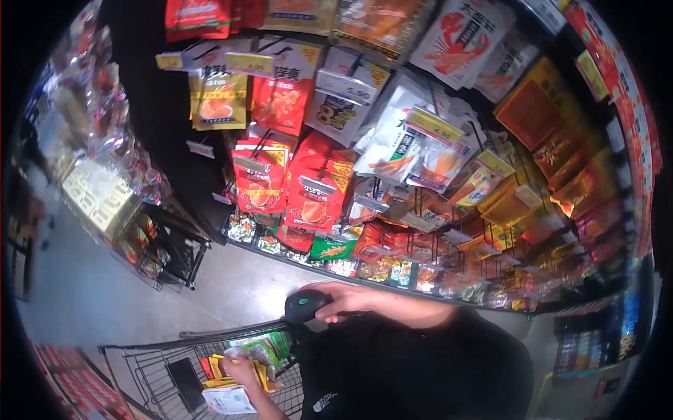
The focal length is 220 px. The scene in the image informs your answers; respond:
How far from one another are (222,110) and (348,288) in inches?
21.08

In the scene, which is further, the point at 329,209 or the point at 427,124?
the point at 329,209

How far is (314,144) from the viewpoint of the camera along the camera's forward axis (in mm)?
640

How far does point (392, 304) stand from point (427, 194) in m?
0.446

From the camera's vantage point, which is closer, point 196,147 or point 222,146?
point 196,147

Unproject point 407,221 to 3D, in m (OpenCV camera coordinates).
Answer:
(0.204, -0.003, 0.613)

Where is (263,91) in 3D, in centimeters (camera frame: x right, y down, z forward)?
(-18.6, -33.0, 45.0)

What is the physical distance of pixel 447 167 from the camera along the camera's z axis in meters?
0.551

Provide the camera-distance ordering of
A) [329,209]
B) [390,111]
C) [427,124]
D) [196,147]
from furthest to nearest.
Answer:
[329,209], [196,147], [390,111], [427,124]

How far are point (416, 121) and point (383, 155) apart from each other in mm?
161

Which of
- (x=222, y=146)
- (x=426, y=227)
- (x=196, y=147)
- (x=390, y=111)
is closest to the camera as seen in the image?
(x=390, y=111)

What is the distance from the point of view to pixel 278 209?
2.455 ft

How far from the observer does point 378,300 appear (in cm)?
40.1

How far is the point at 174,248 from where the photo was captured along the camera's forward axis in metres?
1.148

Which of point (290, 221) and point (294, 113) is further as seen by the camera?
point (290, 221)

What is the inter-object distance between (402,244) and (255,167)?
784 mm

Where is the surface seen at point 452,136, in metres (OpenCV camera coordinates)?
(0.198, -0.147, 0.311)

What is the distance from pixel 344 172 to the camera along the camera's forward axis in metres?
0.637

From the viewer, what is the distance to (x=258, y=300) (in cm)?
126.1

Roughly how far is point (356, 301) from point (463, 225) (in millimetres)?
846

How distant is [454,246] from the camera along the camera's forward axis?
1.124m

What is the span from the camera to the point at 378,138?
45.8 cm

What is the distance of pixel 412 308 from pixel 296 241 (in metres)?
0.716
